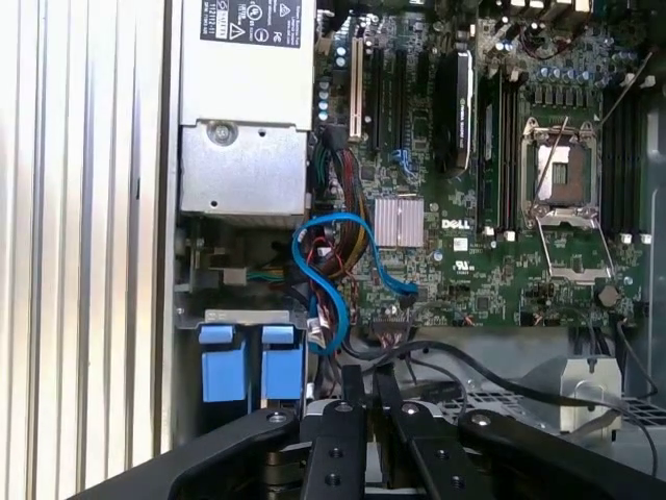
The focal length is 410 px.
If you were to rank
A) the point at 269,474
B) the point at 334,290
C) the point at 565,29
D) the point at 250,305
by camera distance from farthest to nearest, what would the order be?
the point at 565,29, the point at 334,290, the point at 250,305, the point at 269,474

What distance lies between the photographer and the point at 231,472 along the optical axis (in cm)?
9.1

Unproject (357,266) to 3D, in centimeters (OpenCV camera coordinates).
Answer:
(2.2, 0.9, 35.9)

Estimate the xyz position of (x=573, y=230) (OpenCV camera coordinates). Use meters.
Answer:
(0.227, -0.023, 0.385)

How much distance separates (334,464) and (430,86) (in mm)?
352

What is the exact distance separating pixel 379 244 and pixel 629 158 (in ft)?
0.836

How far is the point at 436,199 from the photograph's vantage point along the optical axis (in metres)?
0.368

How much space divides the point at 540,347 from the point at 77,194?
1.456 ft

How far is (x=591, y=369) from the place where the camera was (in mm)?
299

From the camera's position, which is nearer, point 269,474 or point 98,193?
point 269,474

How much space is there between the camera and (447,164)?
1.034 ft

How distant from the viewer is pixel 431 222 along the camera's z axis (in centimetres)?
36.8

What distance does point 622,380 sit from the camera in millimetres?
389

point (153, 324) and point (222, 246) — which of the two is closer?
point (222, 246)

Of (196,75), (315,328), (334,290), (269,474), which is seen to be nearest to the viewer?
(269,474)

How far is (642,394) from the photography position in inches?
14.72

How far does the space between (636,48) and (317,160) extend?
33.1cm

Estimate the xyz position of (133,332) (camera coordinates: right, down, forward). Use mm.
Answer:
(-172, 67, 355)

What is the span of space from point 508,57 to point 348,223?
8.85 inches

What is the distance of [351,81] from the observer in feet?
1.141

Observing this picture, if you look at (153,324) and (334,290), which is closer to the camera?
(334,290)

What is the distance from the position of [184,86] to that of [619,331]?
1.324 feet

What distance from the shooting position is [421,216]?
14.15 inches
